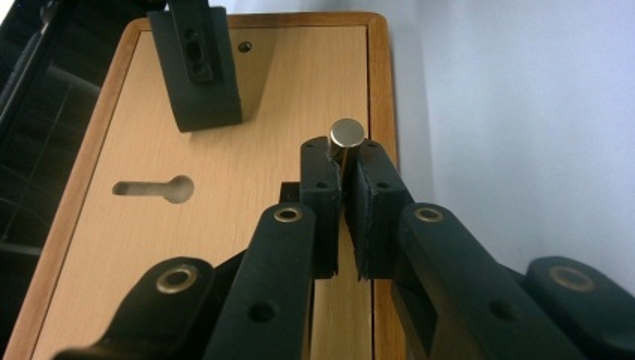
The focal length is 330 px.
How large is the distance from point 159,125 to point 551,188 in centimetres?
14.5

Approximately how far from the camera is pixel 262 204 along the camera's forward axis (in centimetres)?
10.9

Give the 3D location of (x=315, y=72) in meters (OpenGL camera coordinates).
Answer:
(-0.001, 0.045, -0.135)

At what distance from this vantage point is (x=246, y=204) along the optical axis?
4.31 inches

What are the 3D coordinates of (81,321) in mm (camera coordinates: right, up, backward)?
(-71, -43, -97)

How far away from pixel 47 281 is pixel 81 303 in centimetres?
1.5

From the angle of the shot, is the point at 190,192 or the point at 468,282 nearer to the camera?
the point at 468,282

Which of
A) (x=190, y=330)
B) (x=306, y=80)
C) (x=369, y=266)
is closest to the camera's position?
(x=190, y=330)

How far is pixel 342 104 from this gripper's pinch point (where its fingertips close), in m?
0.033

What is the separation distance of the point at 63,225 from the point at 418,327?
11.7 cm

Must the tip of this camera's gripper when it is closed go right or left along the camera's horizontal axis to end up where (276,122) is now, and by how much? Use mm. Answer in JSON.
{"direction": "left", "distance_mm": 21}

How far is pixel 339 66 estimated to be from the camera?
0.137m

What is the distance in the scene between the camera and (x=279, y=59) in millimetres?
140

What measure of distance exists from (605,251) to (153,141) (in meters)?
0.155

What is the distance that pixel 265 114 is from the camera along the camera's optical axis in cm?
12.8

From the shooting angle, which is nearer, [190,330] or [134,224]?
[190,330]

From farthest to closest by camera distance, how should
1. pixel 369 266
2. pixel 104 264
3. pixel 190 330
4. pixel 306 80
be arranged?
pixel 306 80 → pixel 104 264 → pixel 369 266 → pixel 190 330

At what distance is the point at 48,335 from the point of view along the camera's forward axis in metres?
0.096

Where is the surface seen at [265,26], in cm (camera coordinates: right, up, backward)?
(-2.4, 7.2, -15.1)

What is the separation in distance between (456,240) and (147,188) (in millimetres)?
103

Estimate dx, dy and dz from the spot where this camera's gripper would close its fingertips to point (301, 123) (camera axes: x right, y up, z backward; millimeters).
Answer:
(-11, 17, -17)

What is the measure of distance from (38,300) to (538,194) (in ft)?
0.542

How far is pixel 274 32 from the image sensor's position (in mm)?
148

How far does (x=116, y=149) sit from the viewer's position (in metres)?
0.124

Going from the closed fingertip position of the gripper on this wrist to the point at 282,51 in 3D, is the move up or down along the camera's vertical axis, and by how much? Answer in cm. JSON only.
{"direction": "up", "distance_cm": 5.1}

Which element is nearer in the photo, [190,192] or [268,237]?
[268,237]

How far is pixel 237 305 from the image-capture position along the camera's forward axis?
49 millimetres
